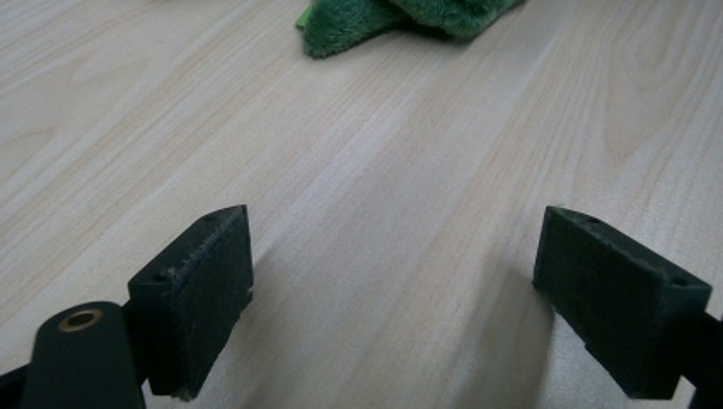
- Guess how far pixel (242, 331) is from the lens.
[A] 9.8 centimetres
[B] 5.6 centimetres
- A
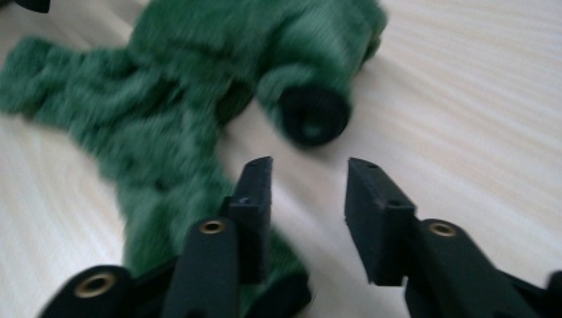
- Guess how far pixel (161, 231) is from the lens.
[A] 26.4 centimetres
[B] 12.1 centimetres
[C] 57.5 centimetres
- B
